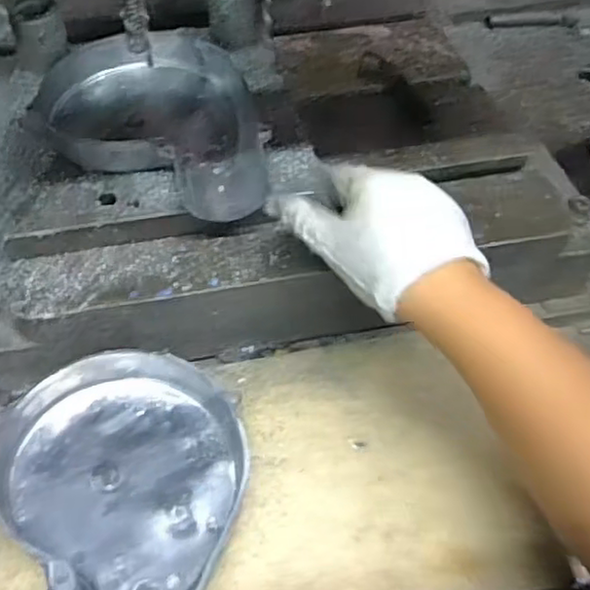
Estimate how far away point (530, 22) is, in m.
0.80
